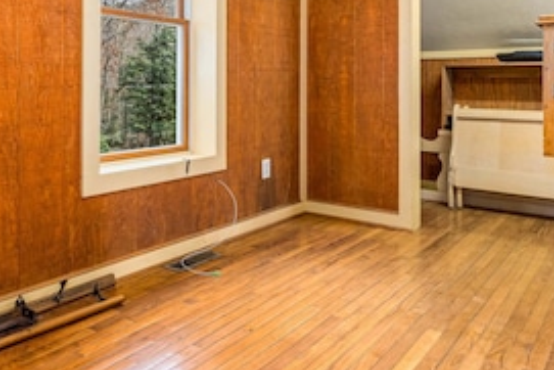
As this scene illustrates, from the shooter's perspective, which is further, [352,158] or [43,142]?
[352,158]

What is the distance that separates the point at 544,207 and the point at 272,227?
2057mm

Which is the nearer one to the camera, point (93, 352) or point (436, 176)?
point (93, 352)

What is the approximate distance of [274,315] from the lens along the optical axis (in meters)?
2.31

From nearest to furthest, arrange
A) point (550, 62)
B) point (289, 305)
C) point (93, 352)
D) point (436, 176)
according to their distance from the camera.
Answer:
point (93, 352) < point (289, 305) < point (550, 62) < point (436, 176)

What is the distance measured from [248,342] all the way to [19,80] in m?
1.36

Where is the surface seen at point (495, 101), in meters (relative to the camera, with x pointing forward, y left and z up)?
(4.42, -1.78, 0.72)

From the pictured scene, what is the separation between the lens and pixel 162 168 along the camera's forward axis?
2795 mm

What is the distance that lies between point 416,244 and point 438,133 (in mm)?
1530

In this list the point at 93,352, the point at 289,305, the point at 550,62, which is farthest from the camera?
the point at 550,62

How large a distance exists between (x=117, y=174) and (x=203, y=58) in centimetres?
93

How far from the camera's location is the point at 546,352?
2.07 m

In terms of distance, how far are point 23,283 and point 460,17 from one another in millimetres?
3825

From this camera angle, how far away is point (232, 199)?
3320mm

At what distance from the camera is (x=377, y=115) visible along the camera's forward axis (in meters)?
3.58

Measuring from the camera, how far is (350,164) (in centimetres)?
375

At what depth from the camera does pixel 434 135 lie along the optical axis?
4.62m

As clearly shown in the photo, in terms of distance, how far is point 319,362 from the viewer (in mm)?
1954

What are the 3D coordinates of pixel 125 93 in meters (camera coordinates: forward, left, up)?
(2.75, 0.81, 0.50)

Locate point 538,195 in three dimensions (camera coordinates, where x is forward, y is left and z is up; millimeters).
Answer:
(3975, -1854, -35)

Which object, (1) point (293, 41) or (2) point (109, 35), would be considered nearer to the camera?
(2) point (109, 35)

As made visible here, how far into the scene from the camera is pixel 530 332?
88.0 inches

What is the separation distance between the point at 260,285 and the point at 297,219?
128 centimetres
